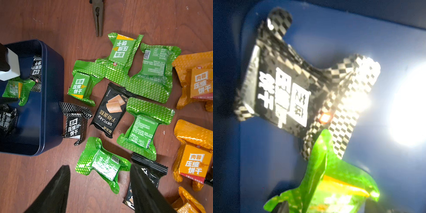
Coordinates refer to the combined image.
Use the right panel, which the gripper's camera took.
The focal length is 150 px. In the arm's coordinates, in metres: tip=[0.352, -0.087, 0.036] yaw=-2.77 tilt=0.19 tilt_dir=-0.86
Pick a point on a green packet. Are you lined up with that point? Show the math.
Green packet: at (325, 199)
Where the gripper would land: (328, 204)
Error right in the image: about -0.002 m
Error up in the image: about 0.007 m
Image right, in the arm's axes = (cos(yaw), sin(yaw)) = (cos(-2.77), sin(-2.77)) = (-0.932, -0.363)
Image up, in the arm's axes = (-sin(yaw), cos(yaw)) = (0.363, -0.932)
Move = error right * image right + error up * image up = -0.002 * (-0.932, -0.363) + 0.007 * (0.363, -0.932) = (0.004, -0.006) m
Target = tip + move = (0.352, -0.087) + (0.004, -0.006) = (0.356, -0.093) m
Distance to move = sqrt(0.004^2 + (-0.006)^2) = 0.007 m
Lined up (within 0.02 m)? 0.007 < 0.02, so yes
